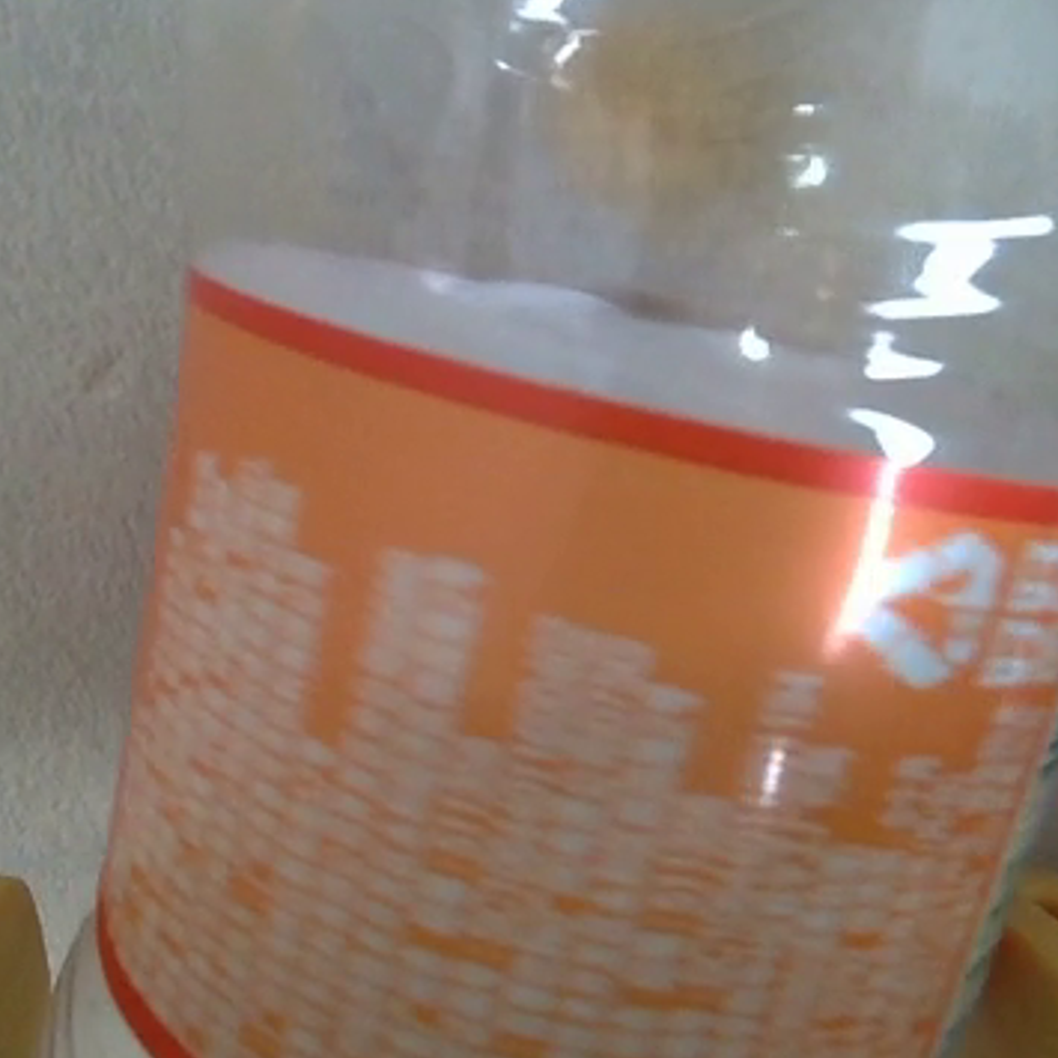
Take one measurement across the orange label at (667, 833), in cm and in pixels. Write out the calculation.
Actual span: about 5.2 cm
Edge pixels: (136, 710), (990, 908)
Apparent span = sqrt((990 - 136)^2 + (908 - 710)^2) = 877 px
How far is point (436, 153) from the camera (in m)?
0.099
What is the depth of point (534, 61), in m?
0.097
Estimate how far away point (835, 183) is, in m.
0.100
